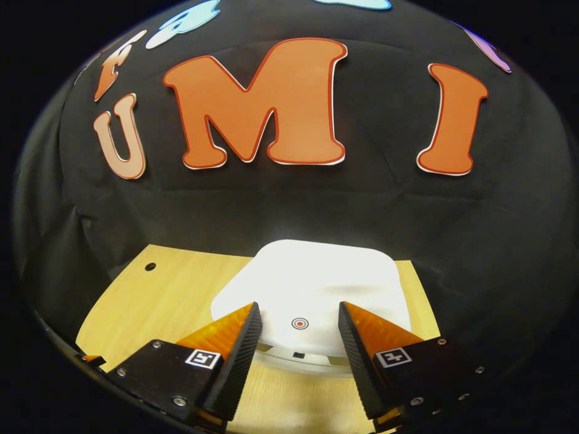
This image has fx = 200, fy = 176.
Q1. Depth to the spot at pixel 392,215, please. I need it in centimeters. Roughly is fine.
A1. Close to 42 cm.

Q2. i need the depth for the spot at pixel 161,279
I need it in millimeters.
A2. Its depth is about 550 mm.

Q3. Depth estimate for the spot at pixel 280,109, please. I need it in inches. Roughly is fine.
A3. Somewhere near 11 in.

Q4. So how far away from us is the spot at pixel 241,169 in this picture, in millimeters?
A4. About 391 mm from the camera.

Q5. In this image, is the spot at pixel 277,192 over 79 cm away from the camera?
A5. no

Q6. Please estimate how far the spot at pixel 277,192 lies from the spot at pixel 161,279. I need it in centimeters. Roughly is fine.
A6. I get 53 cm.

